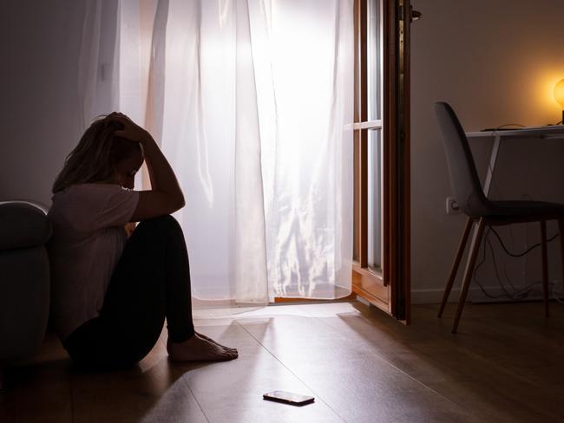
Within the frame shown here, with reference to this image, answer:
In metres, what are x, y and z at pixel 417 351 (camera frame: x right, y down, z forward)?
(0.46, 0.47, 2.60)

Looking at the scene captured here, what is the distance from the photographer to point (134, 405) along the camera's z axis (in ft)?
6.57

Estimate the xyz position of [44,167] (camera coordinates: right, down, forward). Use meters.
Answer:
(-1.00, -0.18, 3.25)

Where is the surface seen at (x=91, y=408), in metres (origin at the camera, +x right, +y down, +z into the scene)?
(-0.49, 0.51, 1.98)

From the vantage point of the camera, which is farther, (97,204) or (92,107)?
(92,107)

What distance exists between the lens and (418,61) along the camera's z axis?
3.58m

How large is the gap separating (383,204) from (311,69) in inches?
28.1

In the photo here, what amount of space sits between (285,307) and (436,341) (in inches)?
37.3

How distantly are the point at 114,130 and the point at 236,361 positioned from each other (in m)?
0.83

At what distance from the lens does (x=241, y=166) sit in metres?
3.24

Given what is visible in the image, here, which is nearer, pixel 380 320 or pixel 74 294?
pixel 74 294

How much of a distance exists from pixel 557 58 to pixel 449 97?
596mm

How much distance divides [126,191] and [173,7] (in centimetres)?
122

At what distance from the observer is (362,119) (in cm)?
338

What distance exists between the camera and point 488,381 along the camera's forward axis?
2211 mm

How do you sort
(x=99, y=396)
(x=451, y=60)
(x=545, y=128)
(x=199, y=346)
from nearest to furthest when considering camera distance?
(x=99, y=396), (x=199, y=346), (x=545, y=128), (x=451, y=60)

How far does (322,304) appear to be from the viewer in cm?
356

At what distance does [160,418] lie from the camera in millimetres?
1890

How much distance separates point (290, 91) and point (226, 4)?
459 millimetres

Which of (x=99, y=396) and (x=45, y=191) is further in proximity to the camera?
(x=45, y=191)

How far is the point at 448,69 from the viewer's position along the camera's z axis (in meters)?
3.61

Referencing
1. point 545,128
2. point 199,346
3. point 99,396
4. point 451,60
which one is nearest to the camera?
point 99,396

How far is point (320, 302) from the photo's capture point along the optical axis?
3.61m
